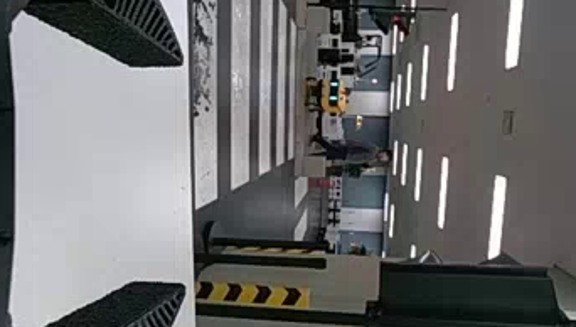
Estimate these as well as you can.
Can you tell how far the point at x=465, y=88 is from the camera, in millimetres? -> about 5254 mm
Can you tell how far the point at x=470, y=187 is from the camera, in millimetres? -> about 4809 mm
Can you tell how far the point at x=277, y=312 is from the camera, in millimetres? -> about 1490 mm
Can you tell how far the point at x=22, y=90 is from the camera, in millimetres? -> about 326 mm
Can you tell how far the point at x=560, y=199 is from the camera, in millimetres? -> about 2693 mm
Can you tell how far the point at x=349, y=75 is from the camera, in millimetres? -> about 8828 mm
